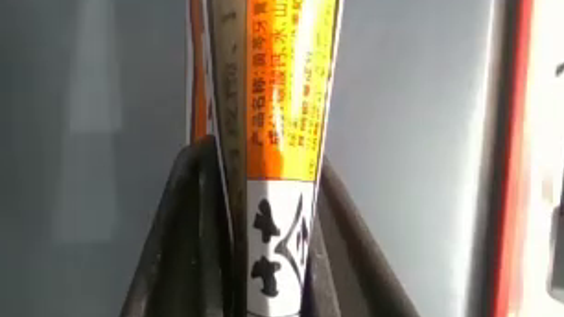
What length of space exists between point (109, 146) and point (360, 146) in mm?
94

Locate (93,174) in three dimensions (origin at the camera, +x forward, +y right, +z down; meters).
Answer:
(0.224, -0.073, 0.006)

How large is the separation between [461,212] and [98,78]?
144mm

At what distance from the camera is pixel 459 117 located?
228mm

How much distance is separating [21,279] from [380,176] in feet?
0.459

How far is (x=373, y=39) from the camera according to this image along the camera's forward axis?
0.224 m

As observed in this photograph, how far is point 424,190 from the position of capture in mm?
224

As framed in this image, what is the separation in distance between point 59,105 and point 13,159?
0.092 feet

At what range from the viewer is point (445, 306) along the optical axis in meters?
0.220

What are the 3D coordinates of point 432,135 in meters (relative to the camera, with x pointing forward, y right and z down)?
(0.226, 0.053, -0.008)

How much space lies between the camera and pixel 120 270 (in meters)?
0.220

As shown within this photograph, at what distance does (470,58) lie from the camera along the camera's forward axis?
0.230 meters

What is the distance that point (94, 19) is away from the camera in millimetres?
233

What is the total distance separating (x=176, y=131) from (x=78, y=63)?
0.159ft

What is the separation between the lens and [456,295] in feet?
0.722

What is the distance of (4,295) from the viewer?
0.703ft

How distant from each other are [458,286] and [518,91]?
0.242ft

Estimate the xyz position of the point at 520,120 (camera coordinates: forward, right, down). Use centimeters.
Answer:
(22.9, 8.4, -1.3)
